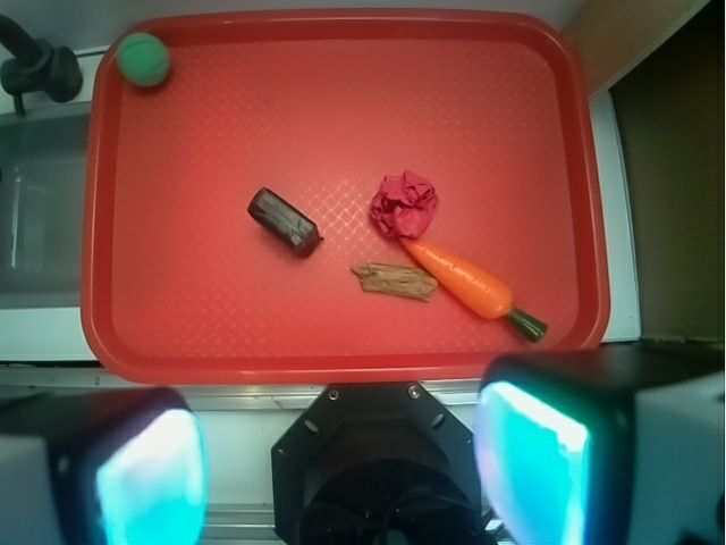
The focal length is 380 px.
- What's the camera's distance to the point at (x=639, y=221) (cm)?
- 29.5 cm
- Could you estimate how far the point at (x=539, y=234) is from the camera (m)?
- 0.286 m
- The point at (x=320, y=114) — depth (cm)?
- 29.4 cm
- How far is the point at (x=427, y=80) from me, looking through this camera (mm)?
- 296 mm
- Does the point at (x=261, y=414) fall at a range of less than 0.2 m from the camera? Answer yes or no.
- No
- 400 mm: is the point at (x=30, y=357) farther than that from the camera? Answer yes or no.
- No
